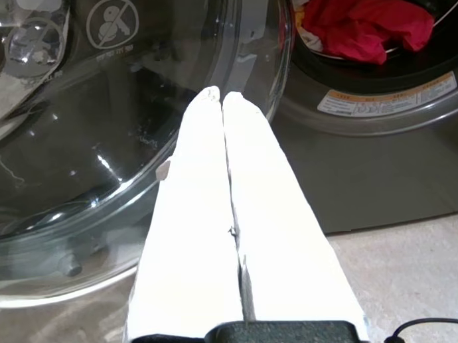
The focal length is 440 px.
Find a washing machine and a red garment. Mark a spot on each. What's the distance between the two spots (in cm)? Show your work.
Washing machine: at (397, 129), depth ≈ 72.1 cm
Red garment: at (356, 21), depth ≈ 75.1 cm
Offset in the image plane ≈ 19.6 cm
Depth offset = 75.1 - 72.1 = 3.0 cm
Total distance = sqrt(offset in the image plane^2 + depth offset^2) = sqrt(19.6^2 + 3.0^2) = 19.8 cm
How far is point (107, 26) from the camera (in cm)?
40.5
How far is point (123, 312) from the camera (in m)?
0.77
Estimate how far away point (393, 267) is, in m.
0.84
